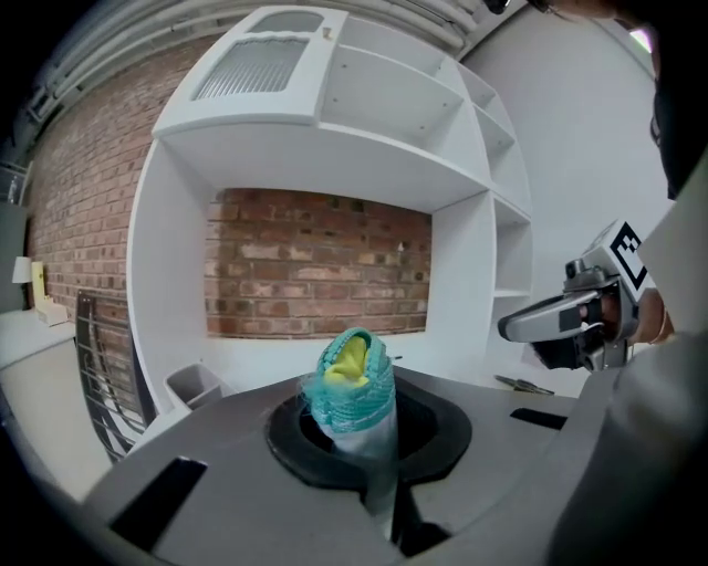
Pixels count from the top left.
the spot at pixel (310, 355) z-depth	44.7 cm.
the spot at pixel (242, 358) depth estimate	39.1 cm.
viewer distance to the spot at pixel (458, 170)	28.2 cm.
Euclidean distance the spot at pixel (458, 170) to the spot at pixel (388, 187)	17.3 cm.
